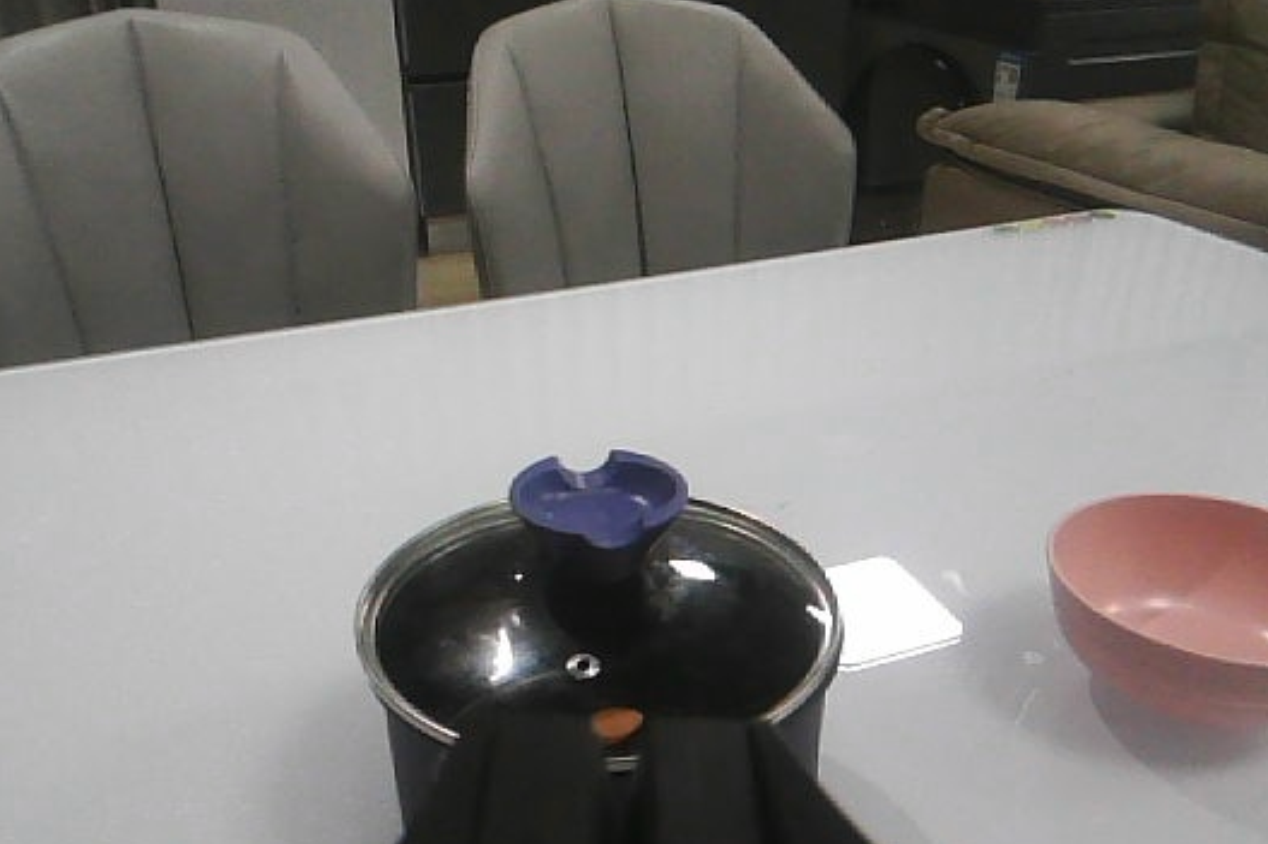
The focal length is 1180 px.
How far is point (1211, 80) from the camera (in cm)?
186.9
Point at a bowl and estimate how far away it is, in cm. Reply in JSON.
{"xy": [1221, 611], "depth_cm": 54.1}
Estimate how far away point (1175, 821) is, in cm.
45.1
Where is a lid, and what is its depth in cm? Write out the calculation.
Position in the image: (516, 604)
Edge pixels: (360, 606), (826, 579)
Size in pixels = √((826 − 360)² + (606 − 579)²) = 467 px
Real size ≈ 17.1 cm
Depth = focal length × real size ÷ size in pixels = 1180 × 17.1 ÷ 467 = 43.2 cm
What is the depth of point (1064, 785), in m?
0.468
